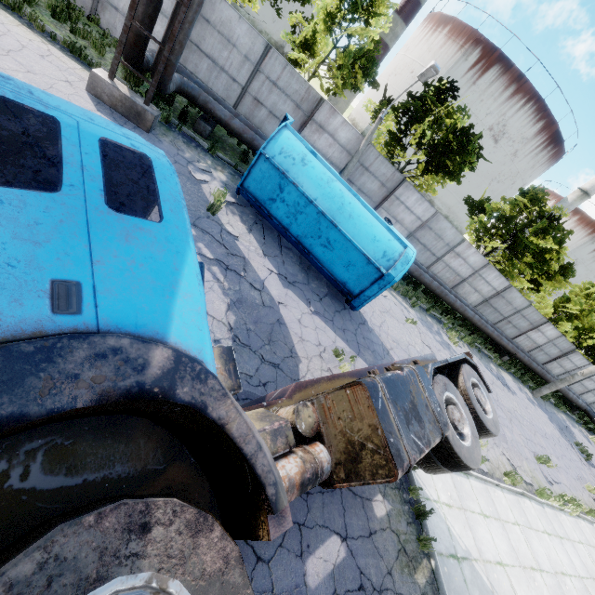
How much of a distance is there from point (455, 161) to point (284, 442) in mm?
21251

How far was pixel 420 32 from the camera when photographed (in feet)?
254

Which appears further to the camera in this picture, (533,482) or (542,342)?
(542,342)

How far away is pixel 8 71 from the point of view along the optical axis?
22.2ft

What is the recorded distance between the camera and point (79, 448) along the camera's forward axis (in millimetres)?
1534

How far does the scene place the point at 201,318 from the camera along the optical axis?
73.9 inches

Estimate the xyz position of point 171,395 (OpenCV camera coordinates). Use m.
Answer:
(-0.62, 0.48, 1.46)

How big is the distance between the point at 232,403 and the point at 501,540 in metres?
10.3

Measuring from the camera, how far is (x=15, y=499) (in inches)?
51.6

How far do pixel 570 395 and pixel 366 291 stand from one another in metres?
27.0

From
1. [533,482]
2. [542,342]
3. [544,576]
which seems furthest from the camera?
[542,342]

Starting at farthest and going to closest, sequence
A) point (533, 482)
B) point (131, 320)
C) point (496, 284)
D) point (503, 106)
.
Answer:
point (503, 106) > point (496, 284) > point (533, 482) > point (131, 320)

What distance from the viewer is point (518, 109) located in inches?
2653

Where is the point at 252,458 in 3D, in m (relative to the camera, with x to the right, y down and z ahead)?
(-0.24, 0.87, 1.60)

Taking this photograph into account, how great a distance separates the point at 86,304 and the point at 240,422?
0.98 metres

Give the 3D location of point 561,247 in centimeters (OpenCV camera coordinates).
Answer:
(1706, -321, 1919)

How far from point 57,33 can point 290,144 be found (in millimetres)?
7767

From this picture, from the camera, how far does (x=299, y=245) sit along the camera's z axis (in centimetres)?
951

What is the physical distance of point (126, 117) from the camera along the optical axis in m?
8.73

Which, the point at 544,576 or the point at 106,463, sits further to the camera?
the point at 544,576

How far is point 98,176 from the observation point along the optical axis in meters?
1.80

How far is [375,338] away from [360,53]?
15.9m

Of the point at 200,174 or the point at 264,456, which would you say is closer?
the point at 264,456
